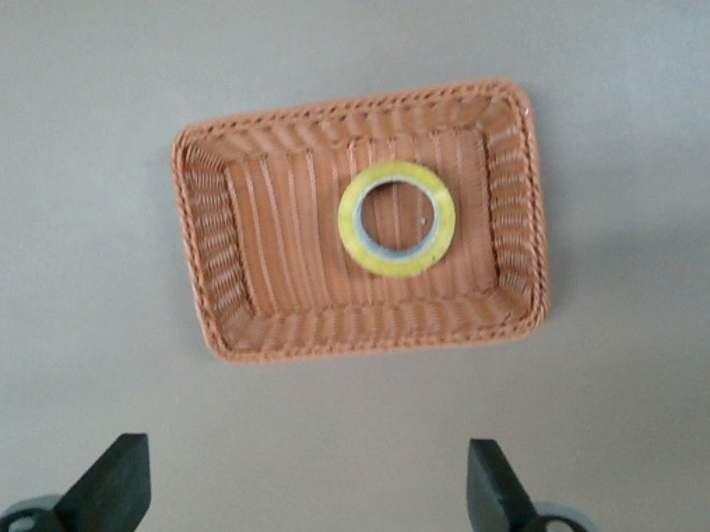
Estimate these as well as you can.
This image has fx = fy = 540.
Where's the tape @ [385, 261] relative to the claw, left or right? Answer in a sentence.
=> To line up with the tape @ [385, 261], the gripper must shift right.
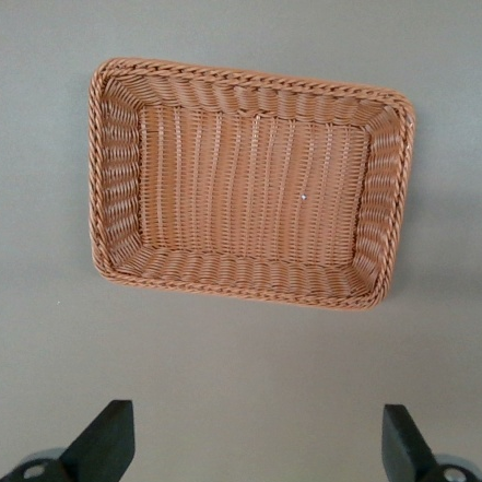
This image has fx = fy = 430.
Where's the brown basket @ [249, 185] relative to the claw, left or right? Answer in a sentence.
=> To line up with the brown basket @ [249, 185], the gripper must shift left.
